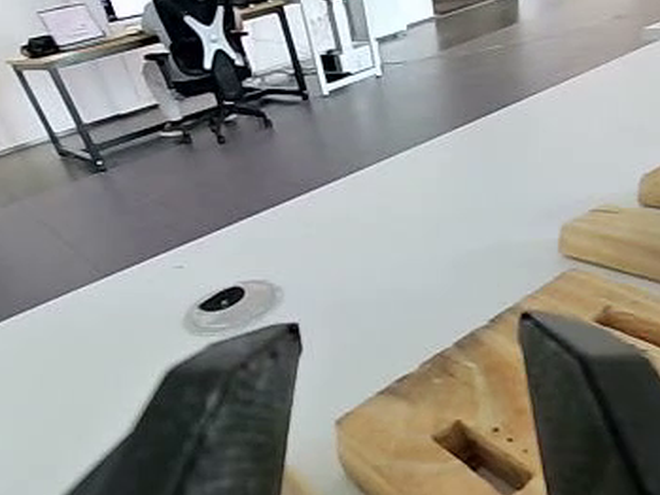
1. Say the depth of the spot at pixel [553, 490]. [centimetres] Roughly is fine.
Estimated at 8 centimetres.
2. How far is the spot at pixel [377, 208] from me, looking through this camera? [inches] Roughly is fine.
That's 19 inches.
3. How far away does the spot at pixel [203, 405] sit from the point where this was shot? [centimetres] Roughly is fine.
It's about 7 centimetres away.
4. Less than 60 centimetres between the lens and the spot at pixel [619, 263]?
yep
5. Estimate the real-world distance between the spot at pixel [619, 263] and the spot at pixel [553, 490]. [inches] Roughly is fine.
They're about 11 inches apart.
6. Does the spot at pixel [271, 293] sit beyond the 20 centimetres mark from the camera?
yep
